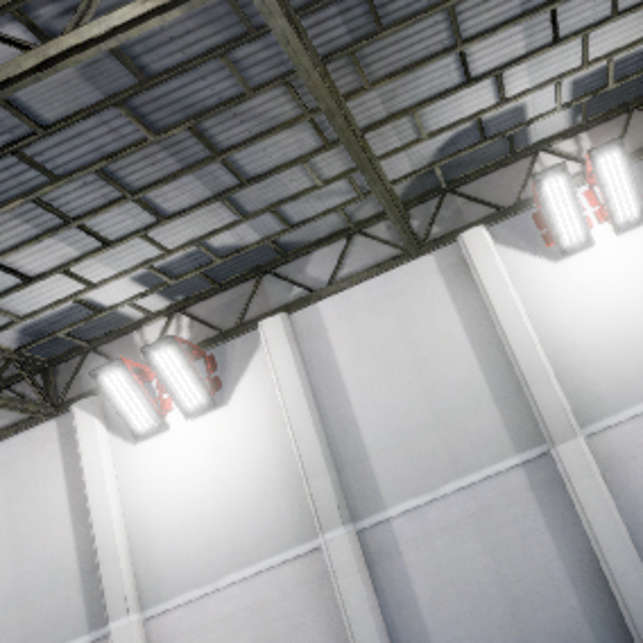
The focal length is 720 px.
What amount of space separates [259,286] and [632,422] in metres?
7.13

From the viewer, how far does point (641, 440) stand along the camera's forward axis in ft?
36.6

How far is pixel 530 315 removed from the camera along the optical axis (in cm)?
1220

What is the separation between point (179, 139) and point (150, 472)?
650 cm

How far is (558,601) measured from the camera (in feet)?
36.2

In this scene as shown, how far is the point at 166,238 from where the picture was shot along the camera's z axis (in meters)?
12.3

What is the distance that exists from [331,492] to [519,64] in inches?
295

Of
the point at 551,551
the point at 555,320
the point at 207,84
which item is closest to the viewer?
the point at 207,84

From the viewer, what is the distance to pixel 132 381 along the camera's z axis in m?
13.3

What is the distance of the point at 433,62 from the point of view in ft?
32.2

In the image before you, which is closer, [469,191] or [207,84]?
[207,84]

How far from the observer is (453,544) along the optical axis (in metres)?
11.7

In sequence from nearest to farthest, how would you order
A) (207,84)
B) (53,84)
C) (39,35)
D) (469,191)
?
1. (39,35)
2. (53,84)
3. (207,84)
4. (469,191)

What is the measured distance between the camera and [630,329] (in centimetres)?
1159

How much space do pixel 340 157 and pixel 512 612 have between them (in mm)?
7498

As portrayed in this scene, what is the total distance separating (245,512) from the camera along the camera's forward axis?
1304 centimetres

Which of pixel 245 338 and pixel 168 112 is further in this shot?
pixel 245 338

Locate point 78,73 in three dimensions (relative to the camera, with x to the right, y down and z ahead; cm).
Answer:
(-274, -287, 842)

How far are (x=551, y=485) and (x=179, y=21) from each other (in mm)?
8628

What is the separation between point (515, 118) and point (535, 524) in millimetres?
6674

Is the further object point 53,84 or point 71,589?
point 71,589

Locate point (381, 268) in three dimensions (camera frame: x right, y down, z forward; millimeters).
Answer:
(1162, -1028, 13334)

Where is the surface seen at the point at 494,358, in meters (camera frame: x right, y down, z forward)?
(3.00, 0.60, 12.23)
